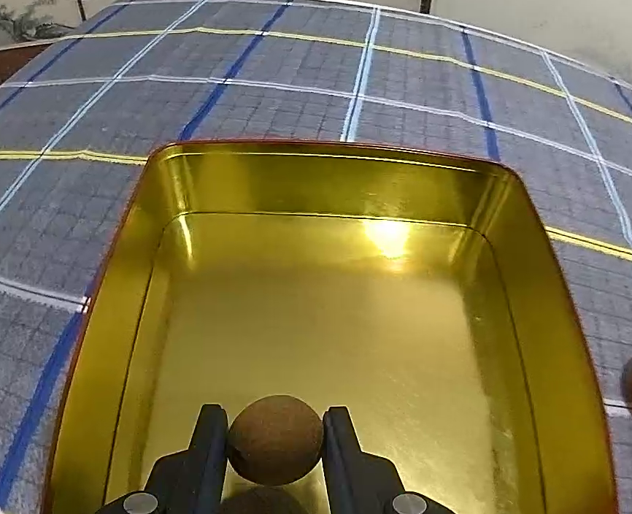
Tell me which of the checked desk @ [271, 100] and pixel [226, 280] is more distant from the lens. the checked desk @ [271, 100]
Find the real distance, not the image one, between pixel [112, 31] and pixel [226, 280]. approximately 38.5 cm
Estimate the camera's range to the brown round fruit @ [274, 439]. approximately 10.3 cm
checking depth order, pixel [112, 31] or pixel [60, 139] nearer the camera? pixel [60, 139]
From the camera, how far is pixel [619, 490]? approximately 15.1 cm
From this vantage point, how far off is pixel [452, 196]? approximately 22.2 cm
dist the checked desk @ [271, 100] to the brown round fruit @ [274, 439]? approximately 27.0 cm
